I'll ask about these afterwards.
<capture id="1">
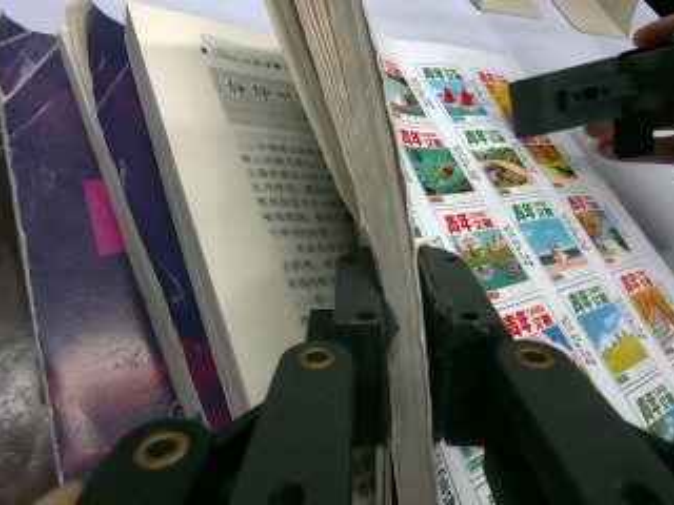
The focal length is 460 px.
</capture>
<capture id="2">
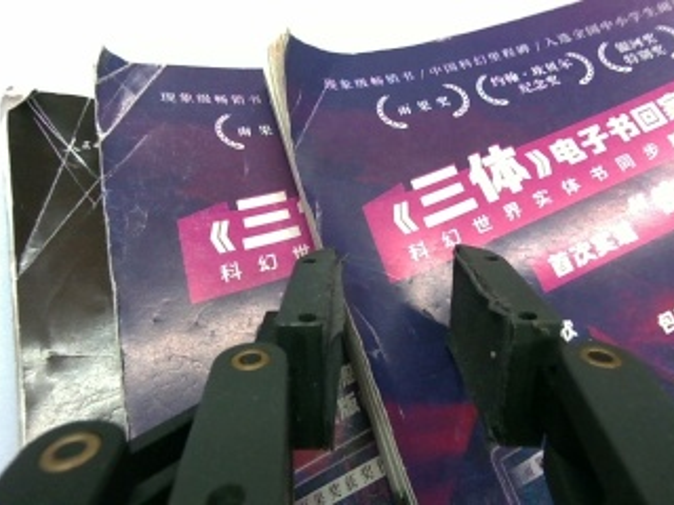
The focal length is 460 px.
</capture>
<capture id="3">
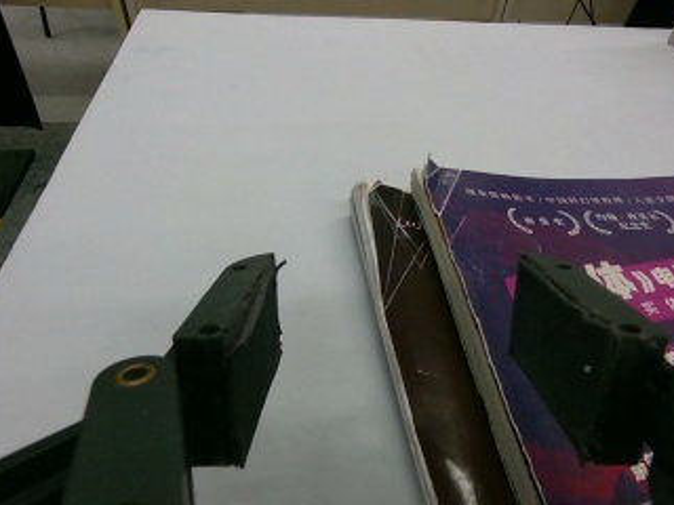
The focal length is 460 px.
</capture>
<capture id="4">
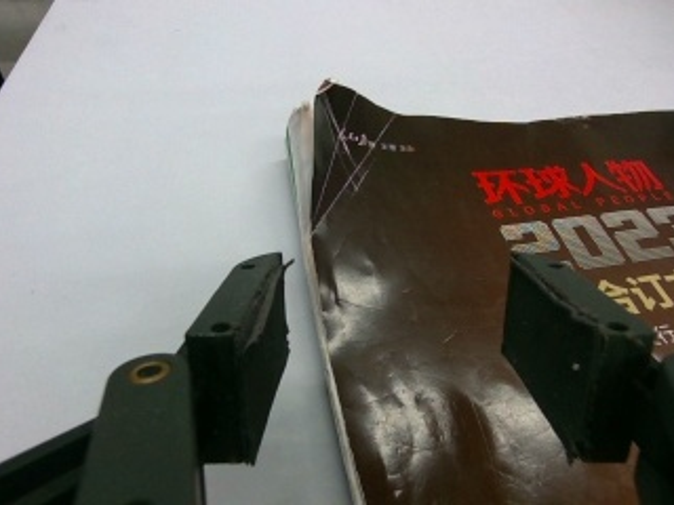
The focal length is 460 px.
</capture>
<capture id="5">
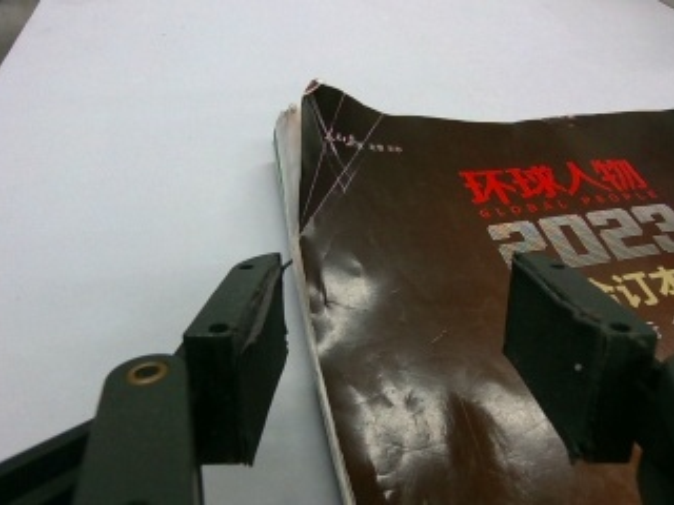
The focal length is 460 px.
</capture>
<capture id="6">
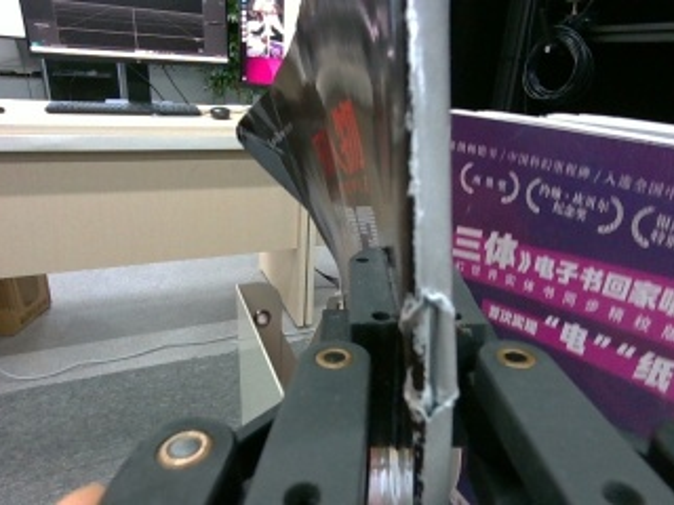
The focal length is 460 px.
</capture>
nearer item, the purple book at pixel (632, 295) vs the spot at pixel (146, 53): purple book at pixel (632, 295)
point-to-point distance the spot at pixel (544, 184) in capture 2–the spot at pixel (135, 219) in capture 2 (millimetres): 109
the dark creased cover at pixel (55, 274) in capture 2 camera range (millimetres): 119
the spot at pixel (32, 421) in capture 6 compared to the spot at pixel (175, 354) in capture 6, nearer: spot at pixel (32, 421) in capture 6
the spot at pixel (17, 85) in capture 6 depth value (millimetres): 3725
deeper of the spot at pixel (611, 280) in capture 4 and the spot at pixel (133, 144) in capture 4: spot at pixel (133, 144) in capture 4
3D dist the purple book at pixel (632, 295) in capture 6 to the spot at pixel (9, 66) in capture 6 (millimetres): 4692
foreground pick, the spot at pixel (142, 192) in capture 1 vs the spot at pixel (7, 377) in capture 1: spot at pixel (7, 377) in capture 1
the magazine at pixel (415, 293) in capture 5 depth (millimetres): 140
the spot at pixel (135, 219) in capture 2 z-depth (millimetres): 118
